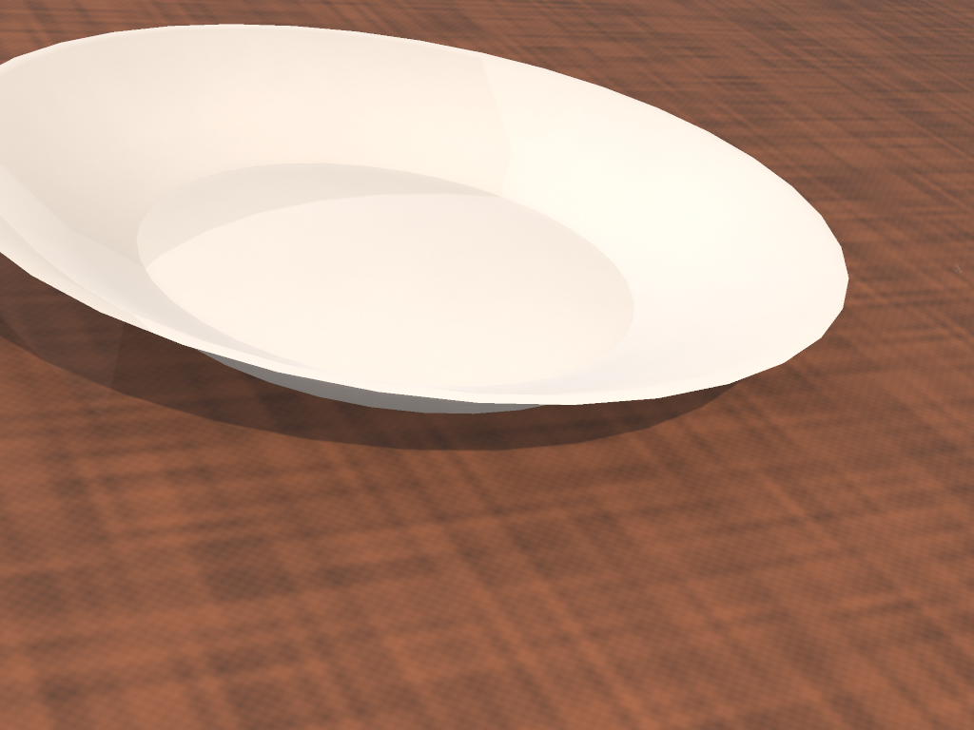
What's the spatial distance between the point at (862, 680) and the plate at (403, 219)? Give it in centimeters.
15.9
Can you tell me which is farther away, the plate at (403, 219) or the point at (757, 637)?
plate at (403, 219)
how far between the point at (304, 349) and the point at (653, 183)
Give it in centimeters.
11.3
Work out whether the point at (653, 183) or the point at (862, 680) is the more distant one.
point at (653, 183)
